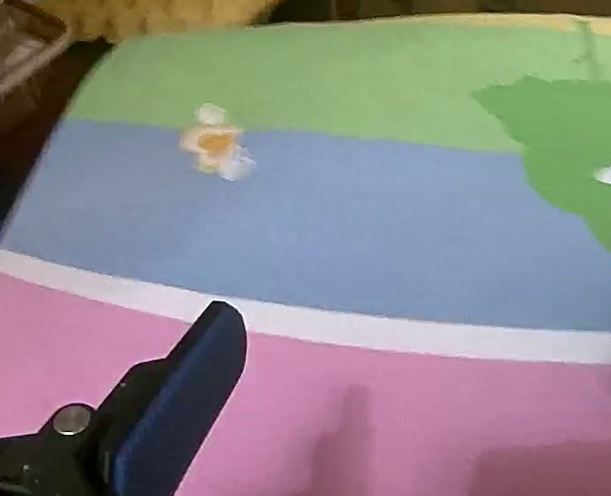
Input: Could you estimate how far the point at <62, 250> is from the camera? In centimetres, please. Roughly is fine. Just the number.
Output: 25
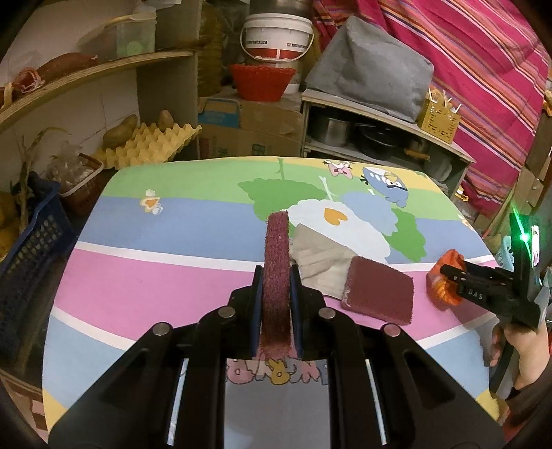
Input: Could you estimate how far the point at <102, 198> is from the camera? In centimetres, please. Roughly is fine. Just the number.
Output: 26
